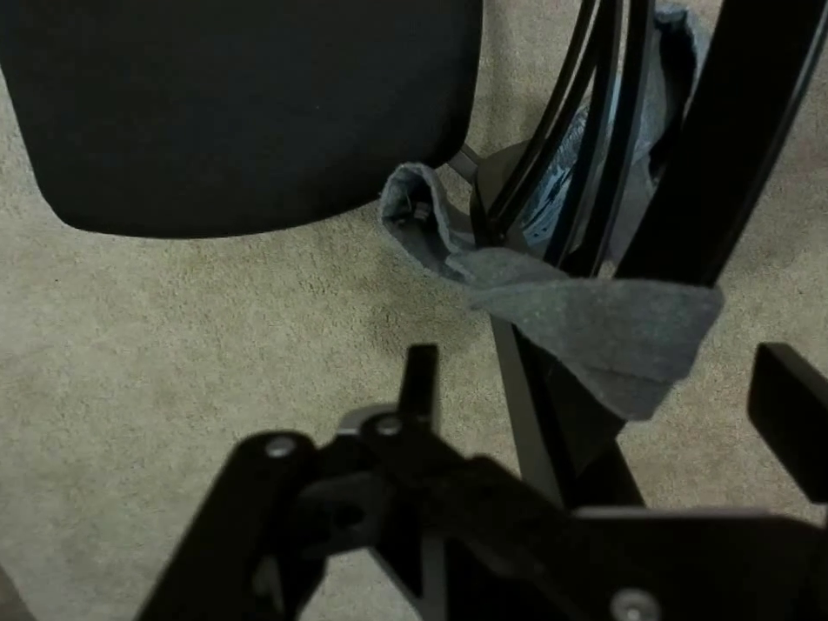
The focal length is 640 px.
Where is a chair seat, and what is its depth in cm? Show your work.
Position in the image: (224, 116)
Edge pixels: (17, 118), (468, 118)
Size in pixels = 468 - 17 = 451 px
Physical size ≈ 42.2 cm
Depth = focal length · physical size / size in pixels = 640 · 42.2 / 451 = 59.9 cm
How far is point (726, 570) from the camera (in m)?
0.09
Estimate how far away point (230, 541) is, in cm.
8.8
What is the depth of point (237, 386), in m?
1.25
